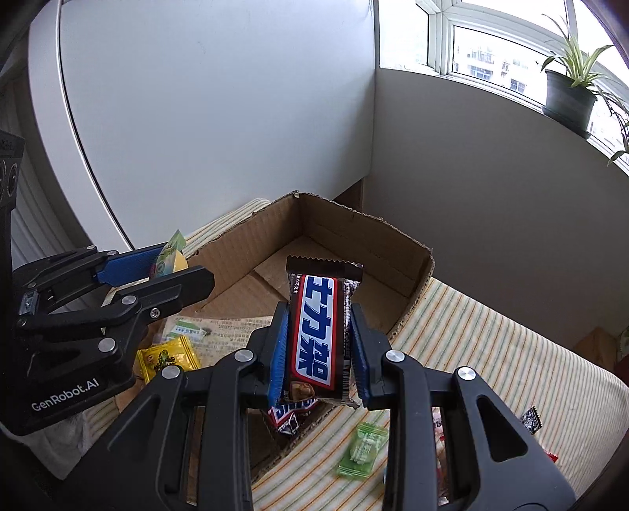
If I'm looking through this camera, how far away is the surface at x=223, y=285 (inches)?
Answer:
Roughly 9.1 in
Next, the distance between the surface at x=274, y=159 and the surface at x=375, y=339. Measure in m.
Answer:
Roughly 0.355 m
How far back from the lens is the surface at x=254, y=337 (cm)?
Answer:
Roughly 8.9 cm
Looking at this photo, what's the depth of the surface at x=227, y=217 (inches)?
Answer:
Roughly 13.0 in
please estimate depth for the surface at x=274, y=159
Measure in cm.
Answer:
Roughly 38.0 cm
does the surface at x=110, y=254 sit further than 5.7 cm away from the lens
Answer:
Yes
